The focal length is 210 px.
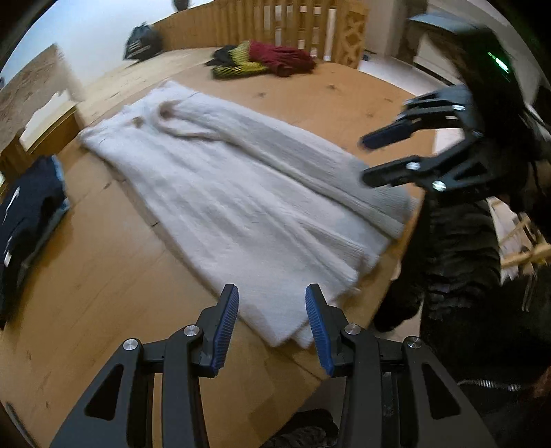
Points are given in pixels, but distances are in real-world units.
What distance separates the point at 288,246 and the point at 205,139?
0.574 feet

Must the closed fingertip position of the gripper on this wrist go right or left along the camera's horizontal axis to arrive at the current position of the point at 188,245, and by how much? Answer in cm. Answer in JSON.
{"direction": "left", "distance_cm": 6.8}

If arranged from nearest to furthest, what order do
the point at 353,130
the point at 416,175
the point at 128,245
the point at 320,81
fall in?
the point at 416,175
the point at 128,245
the point at 353,130
the point at 320,81

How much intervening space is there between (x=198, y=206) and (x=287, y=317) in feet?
0.390

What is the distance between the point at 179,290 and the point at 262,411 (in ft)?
0.351

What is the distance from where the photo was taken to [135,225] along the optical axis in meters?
0.172

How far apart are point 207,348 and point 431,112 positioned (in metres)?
0.222

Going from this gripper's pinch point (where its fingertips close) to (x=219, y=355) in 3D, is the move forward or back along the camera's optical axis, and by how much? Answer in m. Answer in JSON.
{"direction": "back", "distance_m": 0.059}

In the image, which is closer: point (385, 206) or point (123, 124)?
point (385, 206)

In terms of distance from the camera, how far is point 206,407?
104 mm

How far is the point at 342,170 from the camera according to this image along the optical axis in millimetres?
189

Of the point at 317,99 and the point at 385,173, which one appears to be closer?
the point at 385,173

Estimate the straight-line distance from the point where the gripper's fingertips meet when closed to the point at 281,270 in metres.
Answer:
0.027

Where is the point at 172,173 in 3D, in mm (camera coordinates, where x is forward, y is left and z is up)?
(202, 107, 64)

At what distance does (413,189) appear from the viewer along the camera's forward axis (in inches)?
7.98

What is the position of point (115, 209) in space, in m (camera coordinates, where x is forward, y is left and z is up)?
(0.183, 0.168, 0.027)

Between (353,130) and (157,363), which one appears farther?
(353,130)

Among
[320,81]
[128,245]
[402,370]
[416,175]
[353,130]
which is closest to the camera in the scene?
[402,370]

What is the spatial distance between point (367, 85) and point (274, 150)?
0.359 metres

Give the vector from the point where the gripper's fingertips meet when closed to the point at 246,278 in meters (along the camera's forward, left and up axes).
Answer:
(0.020, 0.019, 0.002)

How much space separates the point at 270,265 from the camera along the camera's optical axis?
0.515 ft

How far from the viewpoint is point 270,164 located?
0.210 meters

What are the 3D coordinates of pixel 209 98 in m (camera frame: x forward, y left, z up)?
(0.292, 0.105, 0.226)

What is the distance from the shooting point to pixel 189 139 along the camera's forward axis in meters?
0.235

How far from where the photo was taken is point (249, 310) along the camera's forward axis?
13.9cm

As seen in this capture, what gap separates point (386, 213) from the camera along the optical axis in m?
0.171

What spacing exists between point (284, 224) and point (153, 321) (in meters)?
0.127
